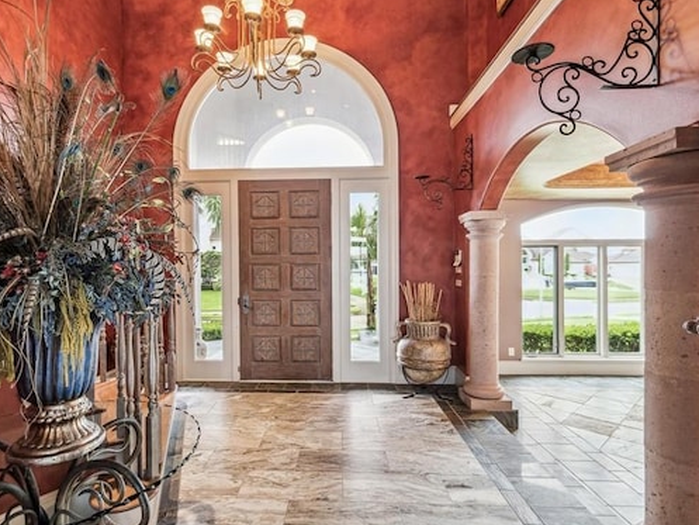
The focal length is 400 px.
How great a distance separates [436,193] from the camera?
4.84 meters

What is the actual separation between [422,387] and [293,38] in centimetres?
376

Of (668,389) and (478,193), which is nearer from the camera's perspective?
(668,389)

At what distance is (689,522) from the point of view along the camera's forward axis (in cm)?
173

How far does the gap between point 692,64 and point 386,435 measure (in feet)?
9.69

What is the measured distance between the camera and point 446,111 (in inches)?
191

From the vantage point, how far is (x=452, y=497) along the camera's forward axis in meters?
2.53

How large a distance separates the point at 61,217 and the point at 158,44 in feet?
15.7

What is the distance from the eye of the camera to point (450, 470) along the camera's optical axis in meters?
2.84

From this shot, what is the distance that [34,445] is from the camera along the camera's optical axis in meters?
1.11

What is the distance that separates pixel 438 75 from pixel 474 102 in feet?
3.31

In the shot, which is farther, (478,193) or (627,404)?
(627,404)

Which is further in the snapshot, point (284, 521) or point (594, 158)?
point (594, 158)

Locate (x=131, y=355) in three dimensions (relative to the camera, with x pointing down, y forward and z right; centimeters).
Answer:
(48, 199, -113)

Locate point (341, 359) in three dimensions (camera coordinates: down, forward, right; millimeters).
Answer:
(1155, 4810, -116)

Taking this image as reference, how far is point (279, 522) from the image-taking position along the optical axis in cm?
222

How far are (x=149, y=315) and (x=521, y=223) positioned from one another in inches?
222

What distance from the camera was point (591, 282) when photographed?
6274 millimetres

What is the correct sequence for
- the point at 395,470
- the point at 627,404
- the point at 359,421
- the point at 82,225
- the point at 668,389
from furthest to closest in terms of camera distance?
the point at 627,404, the point at 359,421, the point at 395,470, the point at 668,389, the point at 82,225

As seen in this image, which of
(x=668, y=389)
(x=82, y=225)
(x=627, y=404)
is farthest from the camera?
(x=627, y=404)

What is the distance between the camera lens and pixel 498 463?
3.03 meters

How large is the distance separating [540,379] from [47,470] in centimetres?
559

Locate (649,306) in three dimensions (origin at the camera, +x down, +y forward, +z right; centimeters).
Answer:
(19, 190, 131)
